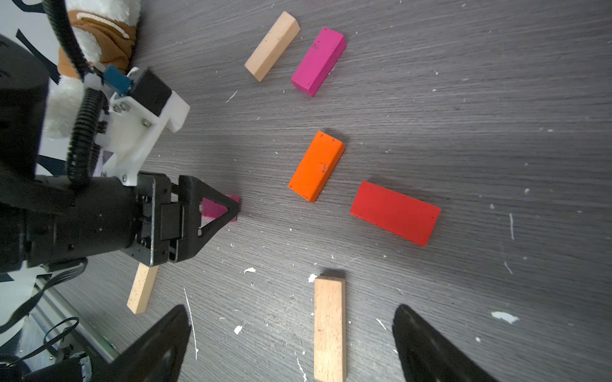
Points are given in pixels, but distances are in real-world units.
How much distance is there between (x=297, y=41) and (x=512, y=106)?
0.215 metres

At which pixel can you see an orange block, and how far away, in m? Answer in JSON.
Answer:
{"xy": [316, 165], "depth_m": 0.205}

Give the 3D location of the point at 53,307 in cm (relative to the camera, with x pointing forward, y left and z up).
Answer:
(43.7, 49.5, -22.0)

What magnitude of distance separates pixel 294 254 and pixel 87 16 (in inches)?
20.24

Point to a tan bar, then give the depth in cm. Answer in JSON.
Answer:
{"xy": [330, 327], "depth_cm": 17.7}

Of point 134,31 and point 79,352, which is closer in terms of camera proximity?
point 79,352

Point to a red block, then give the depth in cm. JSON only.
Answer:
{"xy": [395, 213], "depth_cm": 16.8}

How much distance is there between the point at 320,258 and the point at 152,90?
7.71 inches

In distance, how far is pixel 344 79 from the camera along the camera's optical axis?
221 mm

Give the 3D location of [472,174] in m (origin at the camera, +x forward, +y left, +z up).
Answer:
(0.161, -0.135, 0.012)

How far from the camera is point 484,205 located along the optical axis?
0.510ft

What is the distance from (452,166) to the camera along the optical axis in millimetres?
168

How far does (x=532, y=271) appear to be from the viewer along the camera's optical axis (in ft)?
0.458

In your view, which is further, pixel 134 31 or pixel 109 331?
pixel 134 31

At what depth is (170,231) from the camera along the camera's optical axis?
172 mm

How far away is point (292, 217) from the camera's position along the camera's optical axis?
225 mm

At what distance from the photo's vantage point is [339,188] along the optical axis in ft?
0.679

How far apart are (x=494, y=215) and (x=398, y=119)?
100 millimetres

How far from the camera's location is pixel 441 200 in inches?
6.61

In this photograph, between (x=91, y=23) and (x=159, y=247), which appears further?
(x=91, y=23)
